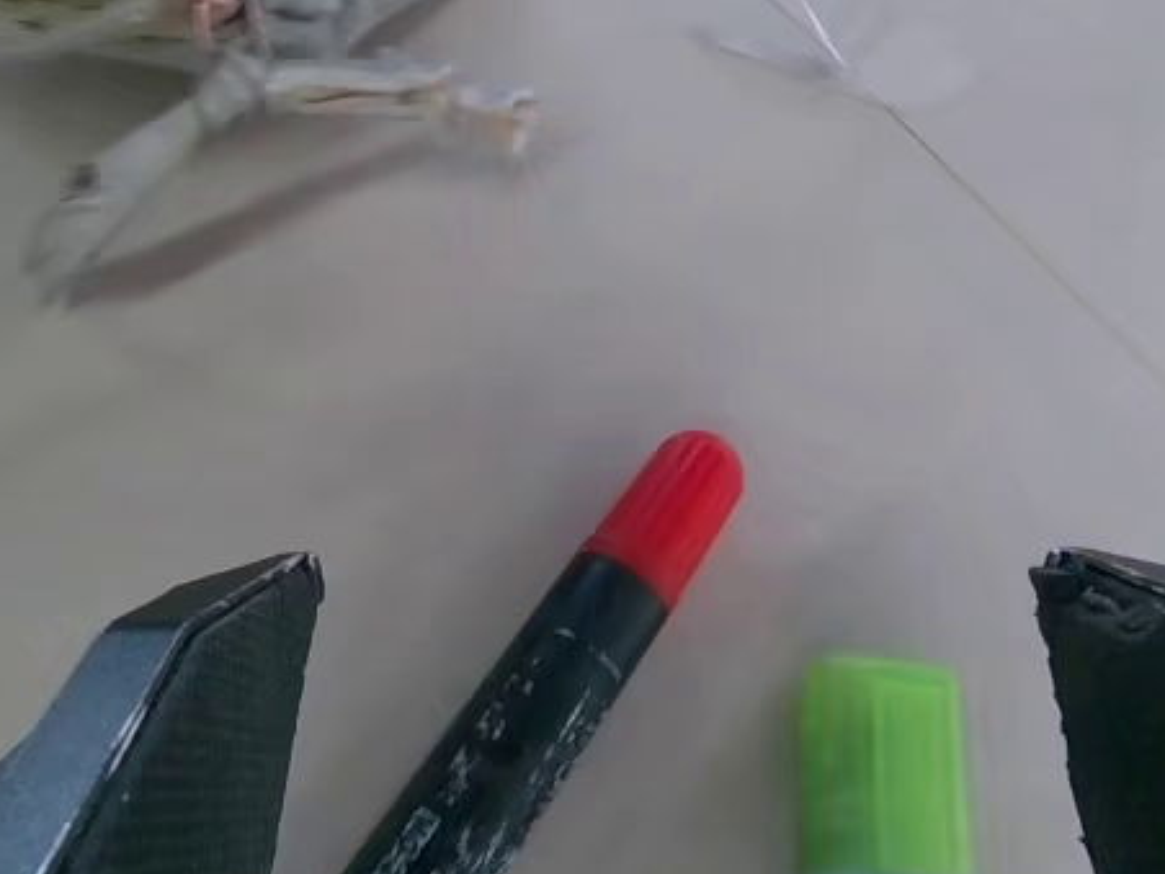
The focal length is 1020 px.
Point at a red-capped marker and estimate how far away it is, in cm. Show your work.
Pixel: (521, 728)
Opposite edges: (432, 752), (535, 821)
Size in the image = √((535 − 432)² + (821 − 752)²) = 124 px
Actual size ≈ 1.6 cm
Depth = focal length × actual size ÷ size in the image = 1020 × 1.6 ÷ 124 = 13.2 cm
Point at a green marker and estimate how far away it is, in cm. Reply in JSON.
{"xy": [885, 864], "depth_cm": 14.4}
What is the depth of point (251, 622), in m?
0.084
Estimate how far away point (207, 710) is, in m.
0.074
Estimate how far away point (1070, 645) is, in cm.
9.2
